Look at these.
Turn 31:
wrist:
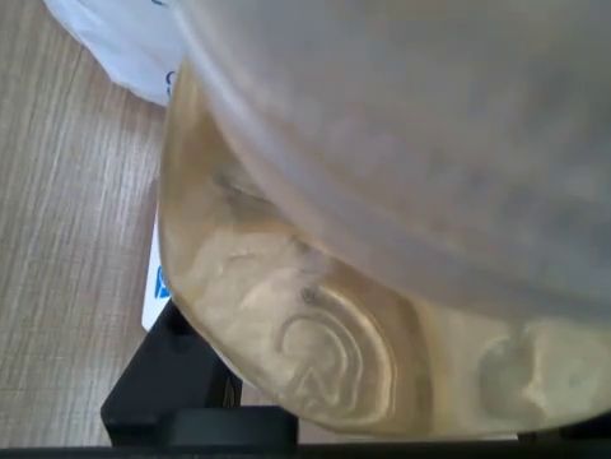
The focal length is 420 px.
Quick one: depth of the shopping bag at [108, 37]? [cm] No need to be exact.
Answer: 22
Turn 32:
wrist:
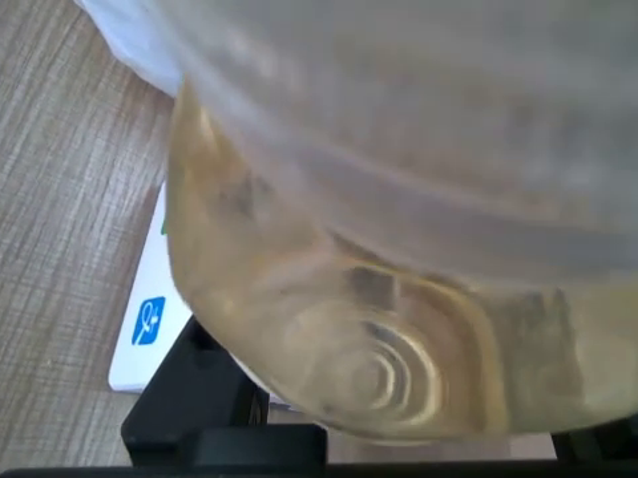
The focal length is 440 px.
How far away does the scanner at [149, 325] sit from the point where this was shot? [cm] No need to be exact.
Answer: 17
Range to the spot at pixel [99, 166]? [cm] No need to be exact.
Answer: 20
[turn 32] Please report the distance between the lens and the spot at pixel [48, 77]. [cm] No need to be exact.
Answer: 19
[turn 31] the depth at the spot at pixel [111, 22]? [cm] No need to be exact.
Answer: 21
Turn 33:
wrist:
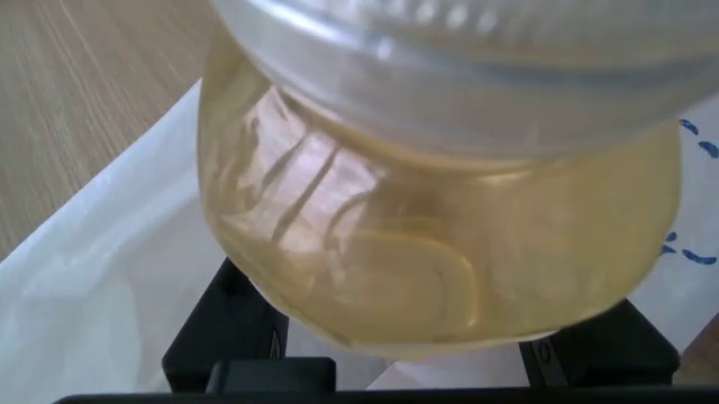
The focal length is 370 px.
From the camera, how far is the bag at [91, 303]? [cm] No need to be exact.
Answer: 15
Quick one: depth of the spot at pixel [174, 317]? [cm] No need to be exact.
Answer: 17
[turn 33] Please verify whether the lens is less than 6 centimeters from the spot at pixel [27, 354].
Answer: No
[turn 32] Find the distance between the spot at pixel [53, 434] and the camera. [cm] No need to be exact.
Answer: 16
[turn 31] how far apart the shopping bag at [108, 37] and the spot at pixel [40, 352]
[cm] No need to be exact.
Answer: 16
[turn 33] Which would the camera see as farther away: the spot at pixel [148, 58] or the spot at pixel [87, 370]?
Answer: spot at pixel [148, 58]
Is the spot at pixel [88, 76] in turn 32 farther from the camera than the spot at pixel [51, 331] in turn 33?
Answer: Yes
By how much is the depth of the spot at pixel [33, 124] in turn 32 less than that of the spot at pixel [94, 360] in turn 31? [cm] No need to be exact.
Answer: 3
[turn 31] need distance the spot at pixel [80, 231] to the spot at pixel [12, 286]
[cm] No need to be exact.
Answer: 4
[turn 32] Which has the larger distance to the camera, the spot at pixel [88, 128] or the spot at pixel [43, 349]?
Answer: spot at pixel [88, 128]
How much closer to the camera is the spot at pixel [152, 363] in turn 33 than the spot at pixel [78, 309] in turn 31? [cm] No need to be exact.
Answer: 5
